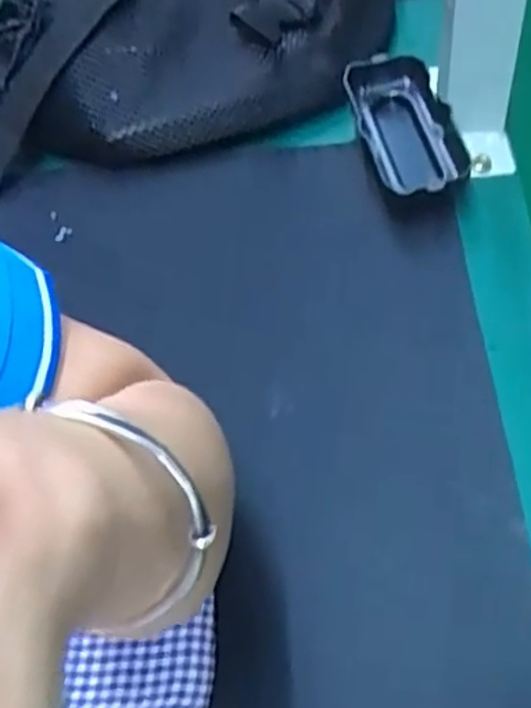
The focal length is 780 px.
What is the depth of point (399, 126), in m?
0.454
